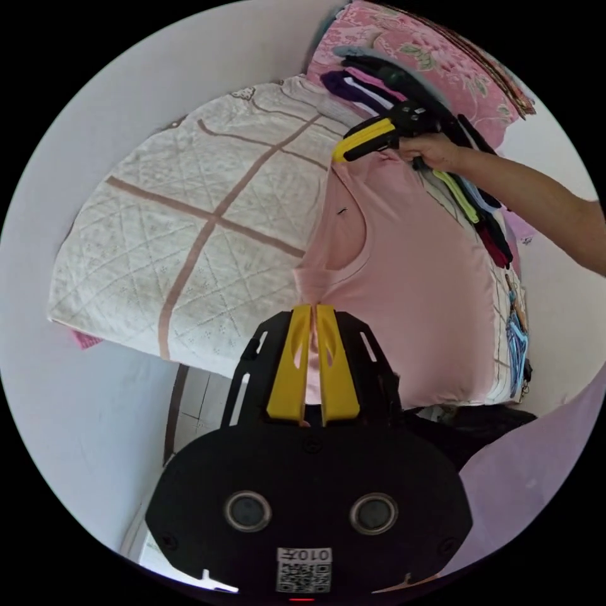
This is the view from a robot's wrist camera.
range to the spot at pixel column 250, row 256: 212 mm.
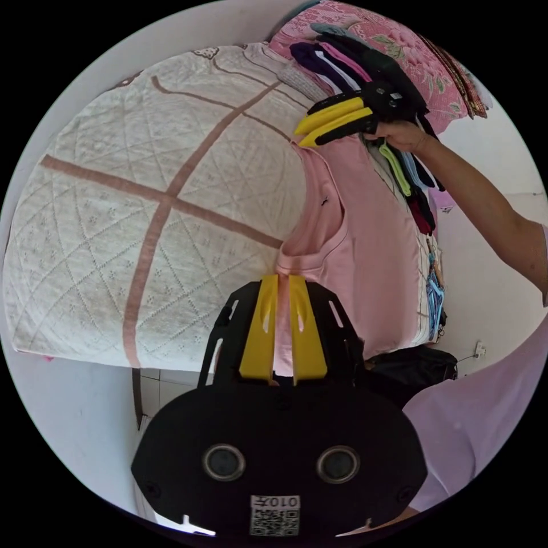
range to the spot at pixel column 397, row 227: 438 mm.
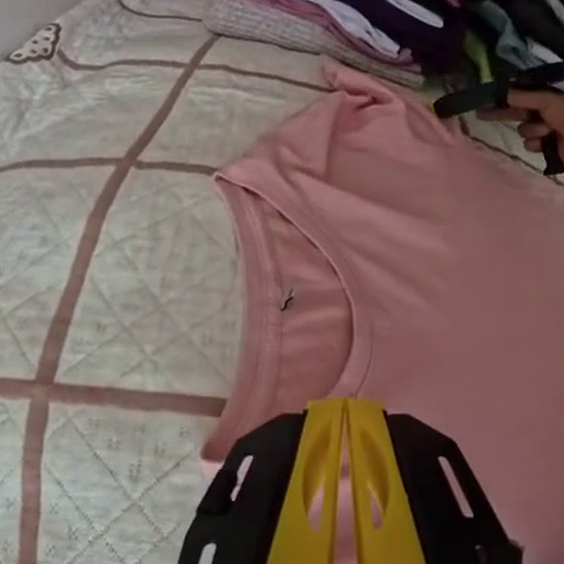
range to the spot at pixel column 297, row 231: 327 mm.
